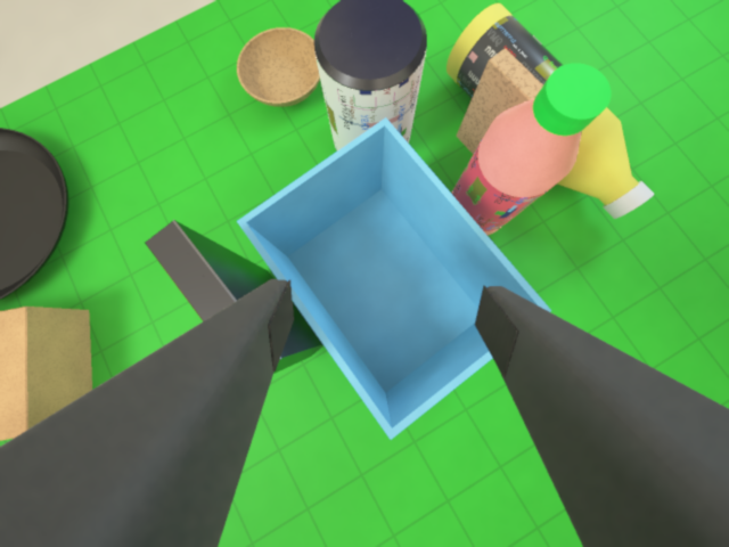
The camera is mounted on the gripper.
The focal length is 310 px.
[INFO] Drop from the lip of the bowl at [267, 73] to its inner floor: 18 millimeters
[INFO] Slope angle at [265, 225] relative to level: 90°
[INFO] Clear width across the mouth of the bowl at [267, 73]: 79 millimeters
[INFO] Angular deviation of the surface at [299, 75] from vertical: 90°
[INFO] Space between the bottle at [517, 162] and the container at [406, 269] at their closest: 30 millimeters
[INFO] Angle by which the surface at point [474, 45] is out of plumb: 46°
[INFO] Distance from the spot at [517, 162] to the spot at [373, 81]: 101 millimeters
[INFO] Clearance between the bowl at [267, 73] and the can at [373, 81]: 30 millimeters
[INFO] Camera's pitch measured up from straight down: 10°
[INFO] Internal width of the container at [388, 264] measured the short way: 107 millimeters
